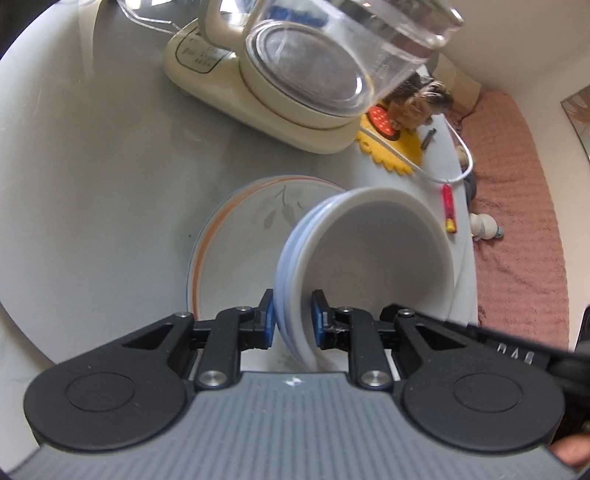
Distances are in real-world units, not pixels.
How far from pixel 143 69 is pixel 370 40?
0.767 ft

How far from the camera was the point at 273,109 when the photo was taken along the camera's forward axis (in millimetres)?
242

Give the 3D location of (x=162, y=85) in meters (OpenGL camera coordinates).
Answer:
(-0.137, 0.154, -0.237)

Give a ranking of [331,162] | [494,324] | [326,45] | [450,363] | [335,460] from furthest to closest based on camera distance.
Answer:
[494,324], [331,162], [326,45], [450,363], [335,460]

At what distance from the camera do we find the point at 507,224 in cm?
111.7

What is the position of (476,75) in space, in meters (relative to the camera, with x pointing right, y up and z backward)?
(1.191, 1.029, -1.300)

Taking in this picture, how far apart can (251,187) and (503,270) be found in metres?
1.39

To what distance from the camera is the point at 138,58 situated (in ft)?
0.76

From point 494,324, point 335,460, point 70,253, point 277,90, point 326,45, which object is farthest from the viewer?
point 494,324

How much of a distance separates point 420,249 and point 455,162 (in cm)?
41.1

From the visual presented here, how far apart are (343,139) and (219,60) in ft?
0.51

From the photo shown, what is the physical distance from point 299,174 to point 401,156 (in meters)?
0.17

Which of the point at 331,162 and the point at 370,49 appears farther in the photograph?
the point at 331,162

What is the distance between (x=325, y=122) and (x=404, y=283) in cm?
16.5

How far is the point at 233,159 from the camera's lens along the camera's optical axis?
253mm

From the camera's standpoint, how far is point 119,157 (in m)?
0.20

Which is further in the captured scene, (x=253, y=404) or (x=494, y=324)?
(x=494, y=324)

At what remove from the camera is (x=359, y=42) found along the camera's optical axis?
170 millimetres

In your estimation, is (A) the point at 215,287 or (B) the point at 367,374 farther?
(A) the point at 215,287

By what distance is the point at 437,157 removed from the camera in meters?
0.44

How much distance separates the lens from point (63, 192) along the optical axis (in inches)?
6.77

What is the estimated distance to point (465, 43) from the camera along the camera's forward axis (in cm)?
111.9

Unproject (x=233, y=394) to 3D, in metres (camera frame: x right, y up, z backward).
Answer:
(-0.014, -0.037, -0.055)
